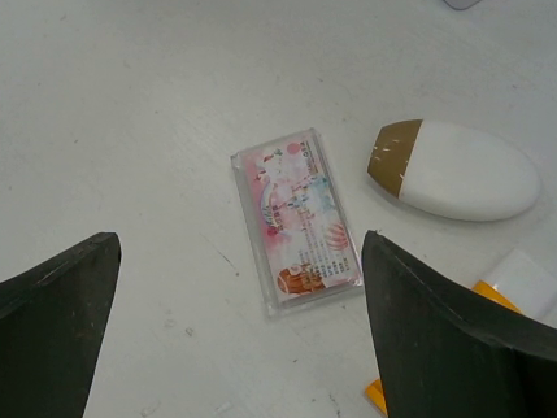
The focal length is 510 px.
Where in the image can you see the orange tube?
(501,294)

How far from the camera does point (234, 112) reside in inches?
15.20

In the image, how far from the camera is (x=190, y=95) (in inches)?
15.80

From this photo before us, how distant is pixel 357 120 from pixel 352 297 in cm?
12.6

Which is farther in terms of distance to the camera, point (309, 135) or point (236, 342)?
point (309, 135)

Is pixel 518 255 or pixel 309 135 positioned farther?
pixel 309 135

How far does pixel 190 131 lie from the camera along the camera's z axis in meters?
0.388

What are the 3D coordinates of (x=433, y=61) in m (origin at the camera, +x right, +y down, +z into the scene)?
(0.111, -0.106, 0.364)

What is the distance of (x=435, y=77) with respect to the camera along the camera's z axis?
0.358m

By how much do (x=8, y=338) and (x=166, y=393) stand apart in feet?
0.834

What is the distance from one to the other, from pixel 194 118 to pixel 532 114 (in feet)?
0.784

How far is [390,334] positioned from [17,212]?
362 millimetres

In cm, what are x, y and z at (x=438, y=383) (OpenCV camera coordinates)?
(2.8, 3.1, 9.1)

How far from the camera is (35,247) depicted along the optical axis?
38.2cm

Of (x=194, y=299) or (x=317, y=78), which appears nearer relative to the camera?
(x=194, y=299)

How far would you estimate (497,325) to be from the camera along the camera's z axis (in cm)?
8.5

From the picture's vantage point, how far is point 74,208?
38.7 centimetres

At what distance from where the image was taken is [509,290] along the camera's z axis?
0.280m
